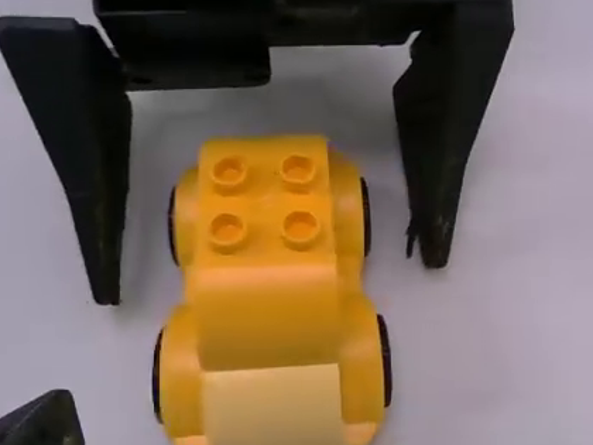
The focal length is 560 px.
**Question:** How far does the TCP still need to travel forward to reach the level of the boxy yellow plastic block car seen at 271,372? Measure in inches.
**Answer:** 1.2 inches

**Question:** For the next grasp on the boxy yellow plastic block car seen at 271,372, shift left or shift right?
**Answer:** Left

